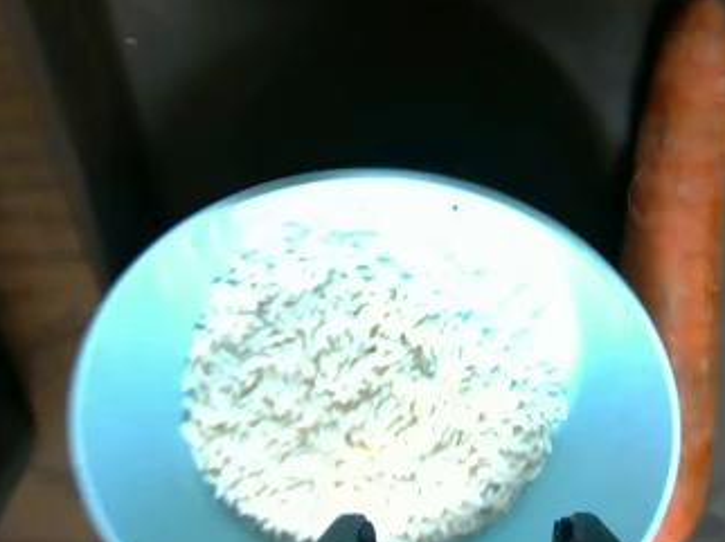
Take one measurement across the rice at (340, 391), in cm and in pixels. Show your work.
True size: about 9.2 cm
Opposite edges: (192, 351), (550, 448)
Size in the image = sqrt((550 - 192)^2 + (448 - 351)^2) = 371 px
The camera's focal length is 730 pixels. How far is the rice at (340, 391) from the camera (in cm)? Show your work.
Depth = focal length * true size / size in the image = 730 * 9.2 / 371 = 18.1 cm
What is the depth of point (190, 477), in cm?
17.2
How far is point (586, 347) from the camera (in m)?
0.178
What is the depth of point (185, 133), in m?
0.165
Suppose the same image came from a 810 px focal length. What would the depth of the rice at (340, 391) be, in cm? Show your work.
Depth = focal length * true size / size in the image = 810 * 9.2 / 371 = 20.1 cm
